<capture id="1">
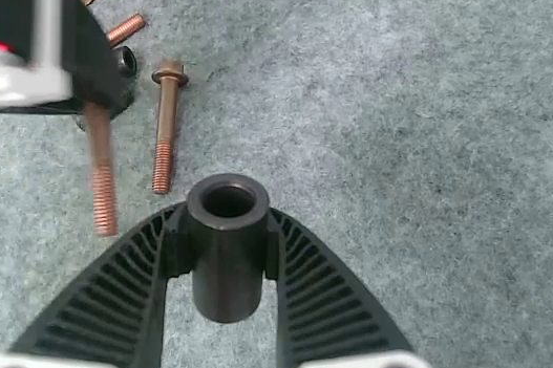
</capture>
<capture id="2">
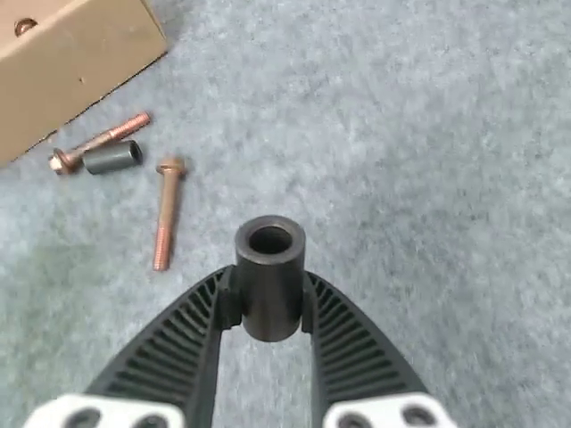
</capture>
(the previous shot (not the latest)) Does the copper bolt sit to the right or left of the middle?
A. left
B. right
A
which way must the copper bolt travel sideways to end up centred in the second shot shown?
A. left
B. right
B
